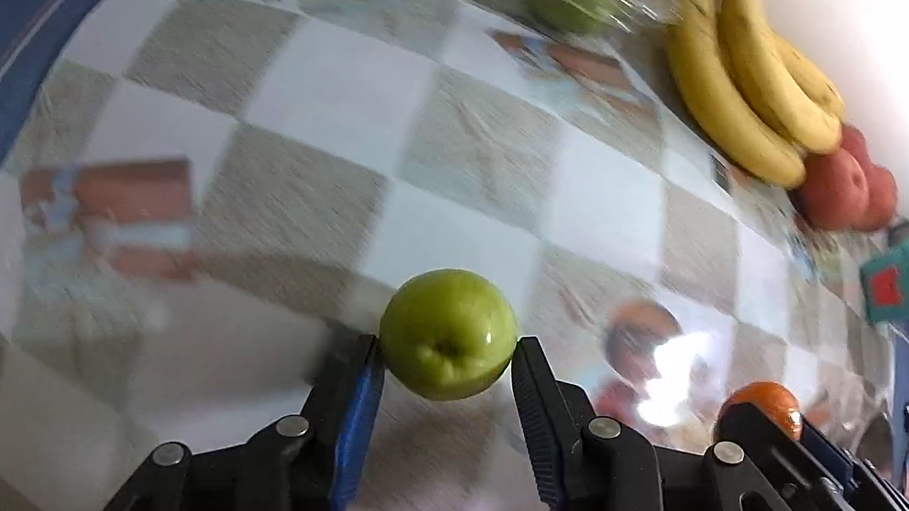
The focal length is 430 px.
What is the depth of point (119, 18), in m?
0.144
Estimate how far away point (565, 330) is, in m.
0.166
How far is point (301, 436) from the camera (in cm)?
6.9
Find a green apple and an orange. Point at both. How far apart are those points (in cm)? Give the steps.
Green apple: at (448, 326), depth ~ 9.6 cm
Orange: at (771, 398), depth ~ 10.9 cm
Difference across the image ~ 12.1 cm
Depth difference = 10.9 - 9.6 = 1.3 cm
Straight-line distance = sqrt(difference across the image**2 + depth difference**2) = sqrt(12.1**2 + 1.3**2) = 12.2 cm
